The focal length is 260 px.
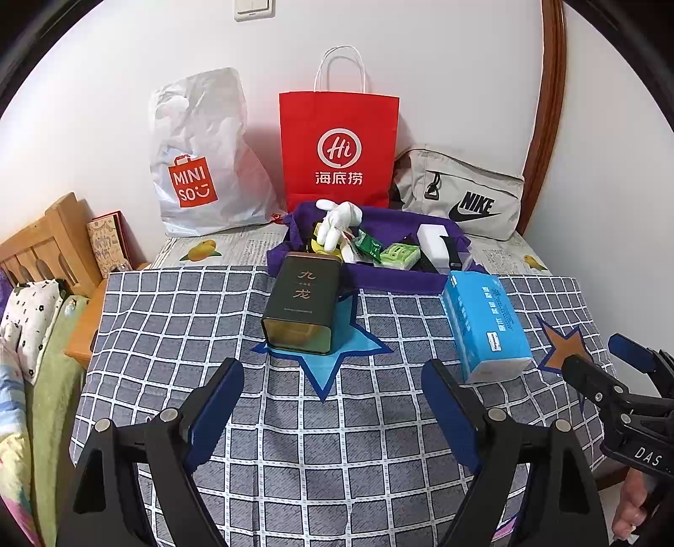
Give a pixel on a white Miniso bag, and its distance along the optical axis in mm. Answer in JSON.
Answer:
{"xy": [201, 159], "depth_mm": 358}

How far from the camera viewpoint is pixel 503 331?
0.269m

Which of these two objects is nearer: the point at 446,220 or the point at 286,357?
the point at 286,357

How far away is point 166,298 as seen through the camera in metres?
0.356

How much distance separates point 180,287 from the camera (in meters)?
0.367

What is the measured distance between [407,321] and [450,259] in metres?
0.150

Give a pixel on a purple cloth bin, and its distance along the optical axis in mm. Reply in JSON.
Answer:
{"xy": [400, 277], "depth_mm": 377}

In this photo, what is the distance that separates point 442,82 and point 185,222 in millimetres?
685

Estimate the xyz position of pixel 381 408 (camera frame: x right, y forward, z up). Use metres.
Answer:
(0.054, 0.261, -0.127)

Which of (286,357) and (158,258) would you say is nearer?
(286,357)

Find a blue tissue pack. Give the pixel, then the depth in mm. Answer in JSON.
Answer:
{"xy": [484, 326], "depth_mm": 278}

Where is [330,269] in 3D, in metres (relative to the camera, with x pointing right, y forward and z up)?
(-0.002, 0.333, 0.029)

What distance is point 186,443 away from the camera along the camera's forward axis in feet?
0.195

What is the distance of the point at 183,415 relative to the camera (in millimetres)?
68

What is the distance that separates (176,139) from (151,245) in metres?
0.501

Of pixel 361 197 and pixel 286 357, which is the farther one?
pixel 361 197

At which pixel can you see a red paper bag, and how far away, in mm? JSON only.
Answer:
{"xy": [339, 151], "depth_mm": 456}

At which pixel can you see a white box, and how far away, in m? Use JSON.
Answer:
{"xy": [439, 249], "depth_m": 0.414}

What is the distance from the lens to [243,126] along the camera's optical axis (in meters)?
0.371

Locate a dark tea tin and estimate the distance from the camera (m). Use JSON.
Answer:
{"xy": [300, 305], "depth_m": 0.287}

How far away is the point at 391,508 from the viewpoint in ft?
0.599

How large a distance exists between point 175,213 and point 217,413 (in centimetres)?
49.6

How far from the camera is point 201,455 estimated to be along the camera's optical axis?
62 mm
